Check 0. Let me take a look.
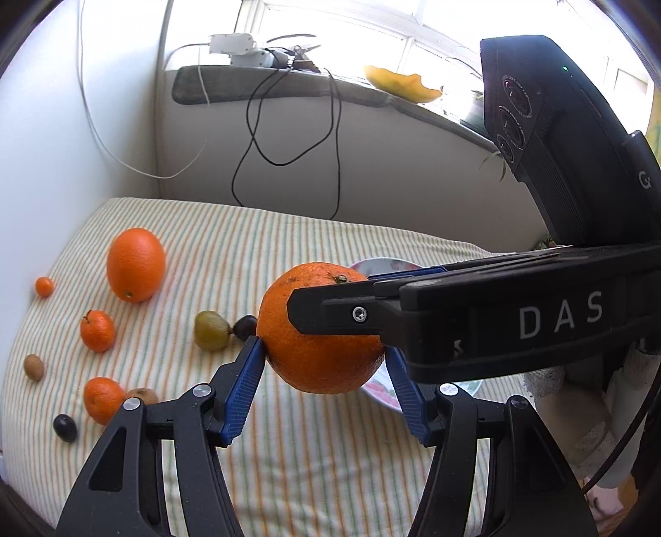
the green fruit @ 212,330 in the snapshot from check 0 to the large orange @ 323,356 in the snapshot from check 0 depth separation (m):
0.085
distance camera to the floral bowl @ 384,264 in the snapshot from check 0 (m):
0.281
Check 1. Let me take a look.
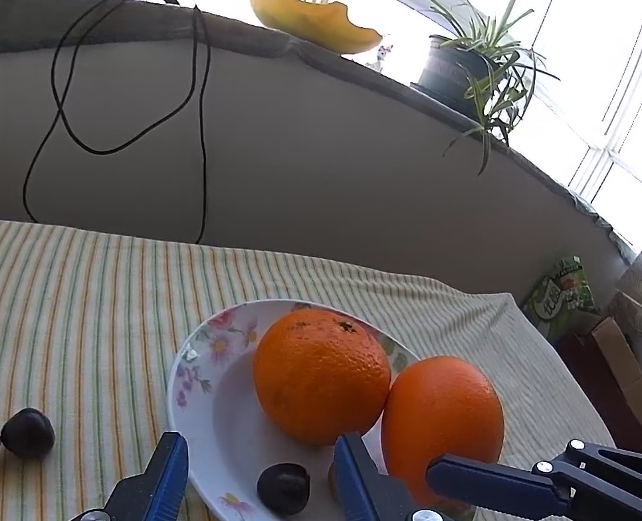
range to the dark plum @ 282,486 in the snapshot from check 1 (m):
0.158
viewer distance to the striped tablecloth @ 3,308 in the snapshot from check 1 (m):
0.189
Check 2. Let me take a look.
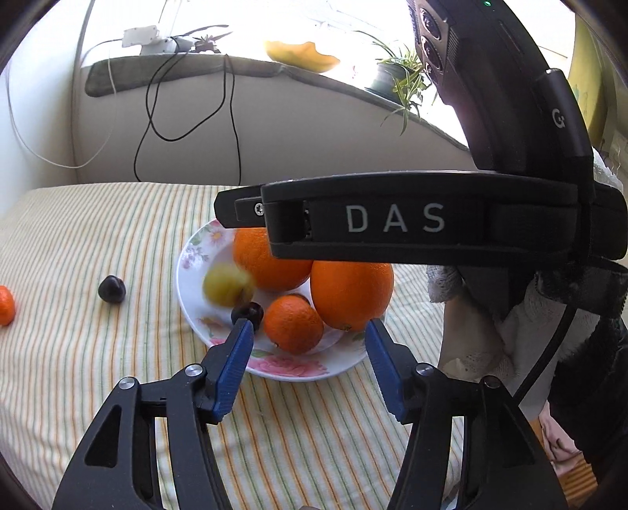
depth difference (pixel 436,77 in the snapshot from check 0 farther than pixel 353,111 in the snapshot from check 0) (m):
0.483
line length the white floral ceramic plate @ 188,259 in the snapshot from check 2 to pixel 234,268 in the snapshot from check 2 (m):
0.041
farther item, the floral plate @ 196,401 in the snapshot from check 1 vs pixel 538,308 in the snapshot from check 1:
pixel 538,308 in the snapshot from check 1
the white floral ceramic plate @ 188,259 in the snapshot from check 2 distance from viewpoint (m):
0.176
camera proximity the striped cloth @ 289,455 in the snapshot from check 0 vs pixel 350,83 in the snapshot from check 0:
striped cloth @ 289,455 in the snapshot from check 0
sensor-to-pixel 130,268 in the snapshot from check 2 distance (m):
0.182
